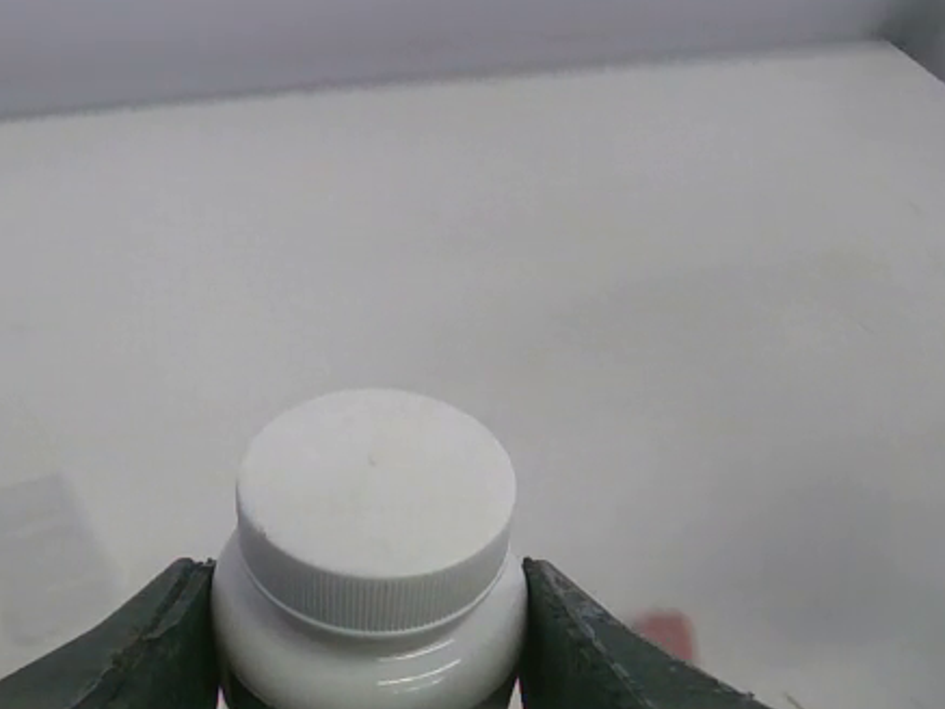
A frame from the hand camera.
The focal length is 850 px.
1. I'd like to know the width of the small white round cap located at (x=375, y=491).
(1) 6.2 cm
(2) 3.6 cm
2
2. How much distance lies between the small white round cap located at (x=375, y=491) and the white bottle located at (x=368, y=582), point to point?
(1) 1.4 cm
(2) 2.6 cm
1
